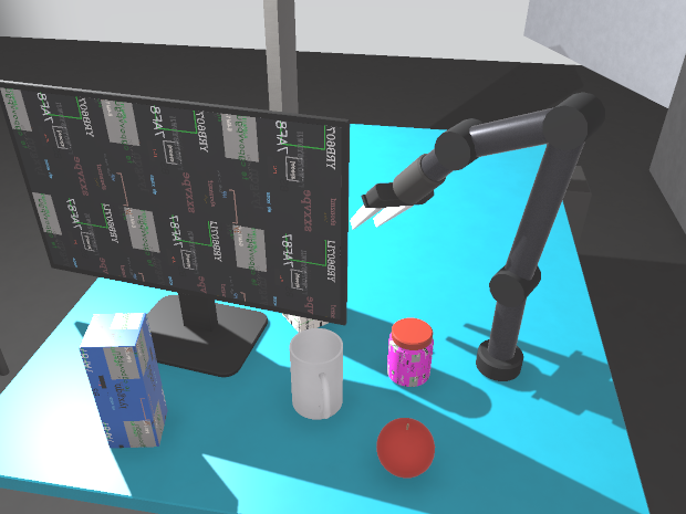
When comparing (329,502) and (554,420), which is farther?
(554,420)

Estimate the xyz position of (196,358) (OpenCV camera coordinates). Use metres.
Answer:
(-0.246, 0.171, 1.030)

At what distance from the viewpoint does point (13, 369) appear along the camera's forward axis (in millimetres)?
2029

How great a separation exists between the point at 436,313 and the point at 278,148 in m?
0.481

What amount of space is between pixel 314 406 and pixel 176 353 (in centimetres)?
27.5

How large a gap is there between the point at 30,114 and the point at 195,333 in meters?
0.439

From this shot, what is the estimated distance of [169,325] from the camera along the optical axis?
1.100 meters

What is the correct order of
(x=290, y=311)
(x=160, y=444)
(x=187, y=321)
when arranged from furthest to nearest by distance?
(x=187, y=321), (x=290, y=311), (x=160, y=444)

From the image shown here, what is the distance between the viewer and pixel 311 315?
0.986 meters

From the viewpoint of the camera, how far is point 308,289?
0.957 m

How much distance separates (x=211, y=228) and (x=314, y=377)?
277 mm

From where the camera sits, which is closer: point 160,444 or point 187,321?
point 160,444

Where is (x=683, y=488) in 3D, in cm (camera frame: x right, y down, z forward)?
(92.2, 62.7, 168.6)

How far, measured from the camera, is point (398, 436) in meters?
0.823

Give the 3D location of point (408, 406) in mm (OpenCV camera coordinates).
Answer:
(102, 233, 961)

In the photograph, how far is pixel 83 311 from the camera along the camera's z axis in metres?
1.147

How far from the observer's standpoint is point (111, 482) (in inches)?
33.08

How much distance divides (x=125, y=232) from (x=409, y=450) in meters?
0.565

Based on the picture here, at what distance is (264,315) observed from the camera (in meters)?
1.126

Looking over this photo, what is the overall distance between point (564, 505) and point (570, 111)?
20.11 inches

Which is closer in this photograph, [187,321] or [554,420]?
[554,420]

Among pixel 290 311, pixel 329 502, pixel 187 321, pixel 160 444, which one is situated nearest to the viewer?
pixel 329 502

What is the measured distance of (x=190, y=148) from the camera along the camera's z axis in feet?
2.878
